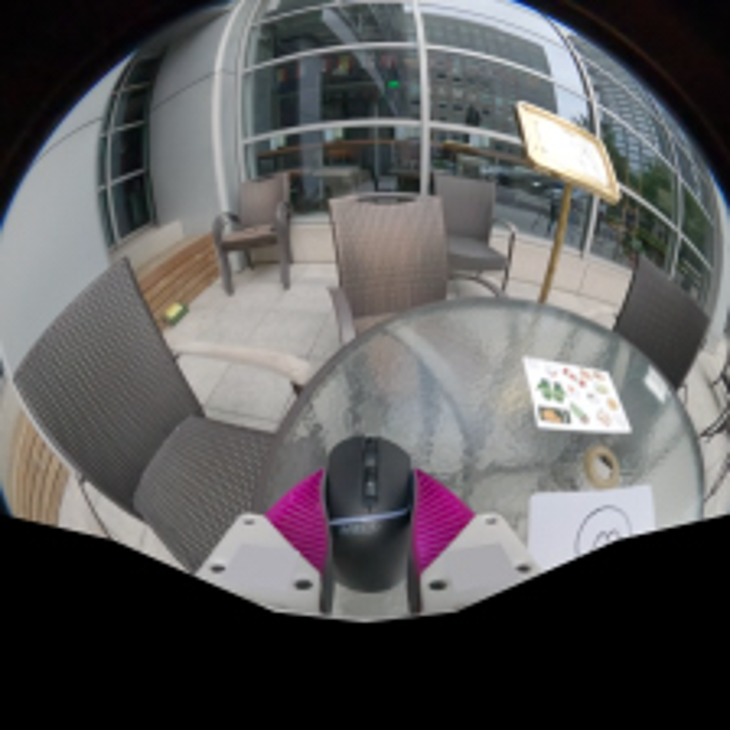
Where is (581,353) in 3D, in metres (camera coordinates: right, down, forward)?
(0.451, -0.022, 0.467)

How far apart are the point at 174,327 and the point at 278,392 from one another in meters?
1.389

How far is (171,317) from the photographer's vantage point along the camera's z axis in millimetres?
2004

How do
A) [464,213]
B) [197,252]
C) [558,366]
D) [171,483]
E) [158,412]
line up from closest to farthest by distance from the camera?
[558,366] < [171,483] < [158,412] < [464,213] < [197,252]

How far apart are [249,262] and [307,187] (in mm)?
1024

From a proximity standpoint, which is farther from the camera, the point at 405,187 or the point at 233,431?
the point at 405,187

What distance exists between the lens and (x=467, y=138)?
1.901 m

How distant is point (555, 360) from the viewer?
45.4 cm

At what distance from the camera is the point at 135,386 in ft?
1.974

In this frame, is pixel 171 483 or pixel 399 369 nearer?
pixel 399 369

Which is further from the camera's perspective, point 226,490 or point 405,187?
point 405,187

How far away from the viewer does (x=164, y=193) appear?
2052 millimetres

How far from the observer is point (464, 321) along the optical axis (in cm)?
54.6

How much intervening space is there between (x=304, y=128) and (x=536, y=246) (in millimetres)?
2497

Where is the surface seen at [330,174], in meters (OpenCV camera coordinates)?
(-0.357, -1.945, 2.438)

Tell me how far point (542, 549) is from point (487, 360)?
0.323 metres

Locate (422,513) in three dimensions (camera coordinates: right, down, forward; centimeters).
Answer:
(2.3, 6.2, 10.5)

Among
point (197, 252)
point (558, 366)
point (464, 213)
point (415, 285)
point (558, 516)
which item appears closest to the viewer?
point (558, 516)

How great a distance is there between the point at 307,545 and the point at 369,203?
3.904 feet

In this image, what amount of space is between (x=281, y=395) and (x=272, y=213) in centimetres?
182.6

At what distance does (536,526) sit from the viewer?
0.795 feet

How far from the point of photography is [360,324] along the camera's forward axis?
3.775 ft

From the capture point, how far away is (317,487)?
126 millimetres
